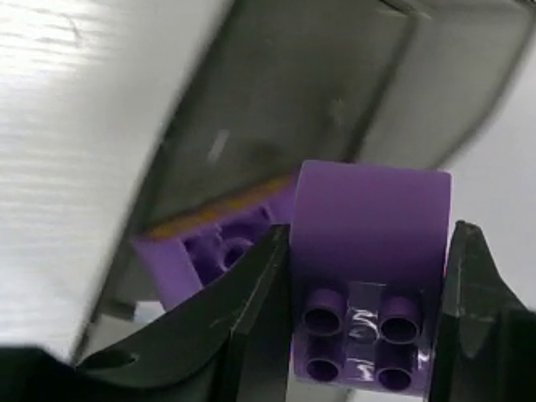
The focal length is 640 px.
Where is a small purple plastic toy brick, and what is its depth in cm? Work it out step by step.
Position in the image: (368, 241)
Edge pixels: (351, 387), (378, 167)
Span in the image = sqrt((378 - 351)^2 + (387 - 167)^2) = 222 px
Physical span: about 4.7 cm
Depth = focal length * physical span / span in the image = 640 * 4.7 / 222 = 13.5 cm
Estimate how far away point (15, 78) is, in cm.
19.8
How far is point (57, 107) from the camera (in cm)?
20.4
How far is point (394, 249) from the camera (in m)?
0.12
